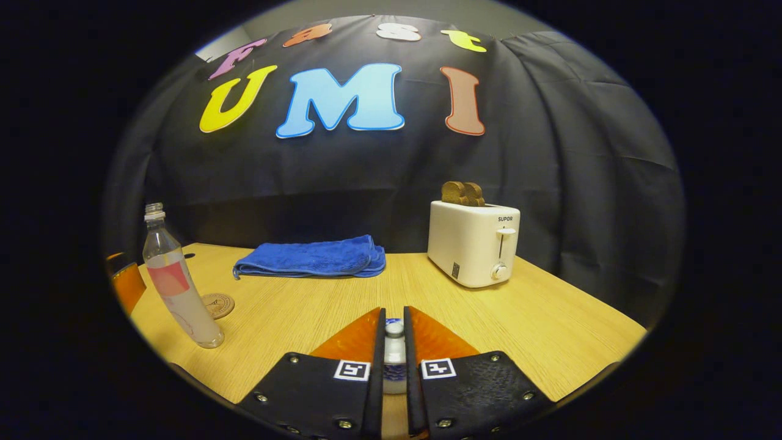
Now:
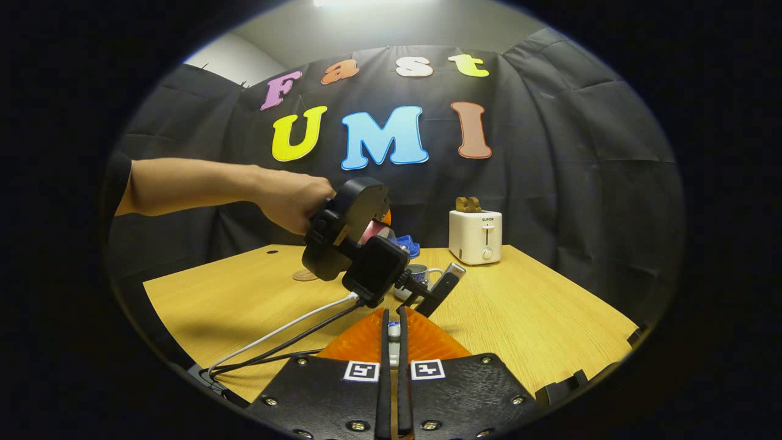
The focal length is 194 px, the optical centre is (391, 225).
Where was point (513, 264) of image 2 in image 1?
[527, 282]
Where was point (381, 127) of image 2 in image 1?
[341, 84]
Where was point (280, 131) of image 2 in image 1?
[216, 98]
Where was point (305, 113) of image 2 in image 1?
[250, 75]
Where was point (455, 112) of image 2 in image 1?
[444, 77]
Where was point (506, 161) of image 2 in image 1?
[502, 143]
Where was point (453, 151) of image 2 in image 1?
[437, 121]
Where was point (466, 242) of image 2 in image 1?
[470, 253]
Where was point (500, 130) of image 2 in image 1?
[495, 107]
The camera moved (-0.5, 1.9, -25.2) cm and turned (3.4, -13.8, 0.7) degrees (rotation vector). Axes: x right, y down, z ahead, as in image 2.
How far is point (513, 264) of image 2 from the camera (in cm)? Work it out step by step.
Same point in image 1: (527, 282)
Lens distortion: too large to triangulate
Estimated depth ≈ 48.6 cm
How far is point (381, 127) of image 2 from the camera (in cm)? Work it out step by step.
Same point in image 1: (341, 84)
Lens distortion: too large to triangulate
Estimated depth ≈ 72.4 cm
